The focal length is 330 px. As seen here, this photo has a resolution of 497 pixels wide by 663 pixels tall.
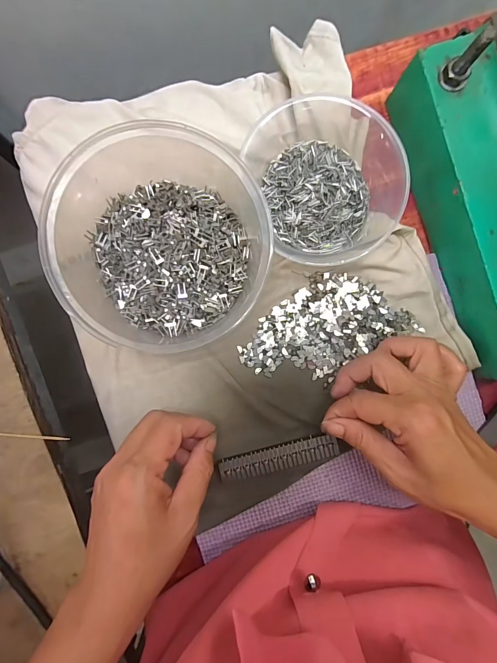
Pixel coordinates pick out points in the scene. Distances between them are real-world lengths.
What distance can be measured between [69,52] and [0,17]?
0.062 meters

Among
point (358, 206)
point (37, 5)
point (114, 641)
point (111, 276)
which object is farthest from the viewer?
point (37, 5)

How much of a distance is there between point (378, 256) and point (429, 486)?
6.78 inches

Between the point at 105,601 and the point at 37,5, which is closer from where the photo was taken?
the point at 105,601

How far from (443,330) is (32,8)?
0.466 metres

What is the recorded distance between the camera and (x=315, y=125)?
27.3 centimetres

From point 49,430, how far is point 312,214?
0.876 feet

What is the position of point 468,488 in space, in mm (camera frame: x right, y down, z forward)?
(133, 95, 196)

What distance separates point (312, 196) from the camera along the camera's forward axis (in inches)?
10.43

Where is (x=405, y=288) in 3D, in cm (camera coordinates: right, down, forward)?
(13.1, -3.6, 27.3)

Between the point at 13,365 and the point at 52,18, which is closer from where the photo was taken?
the point at 13,365

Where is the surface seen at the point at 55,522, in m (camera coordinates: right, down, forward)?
(-0.141, 0.140, 0.239)

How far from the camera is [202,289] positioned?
0.226 meters

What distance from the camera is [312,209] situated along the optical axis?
0.872 ft

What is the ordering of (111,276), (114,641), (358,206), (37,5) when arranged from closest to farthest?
(114,641) < (111,276) < (358,206) < (37,5)

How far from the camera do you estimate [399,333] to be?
10.96 inches

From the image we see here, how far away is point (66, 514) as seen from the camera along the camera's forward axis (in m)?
0.239

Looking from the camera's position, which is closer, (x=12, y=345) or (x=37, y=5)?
(x=12, y=345)

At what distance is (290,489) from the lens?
0.913ft

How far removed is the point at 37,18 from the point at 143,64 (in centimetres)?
11.3

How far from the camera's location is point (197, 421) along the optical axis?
228 millimetres

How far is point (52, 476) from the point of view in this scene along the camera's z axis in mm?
241

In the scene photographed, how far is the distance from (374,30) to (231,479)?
0.574 m
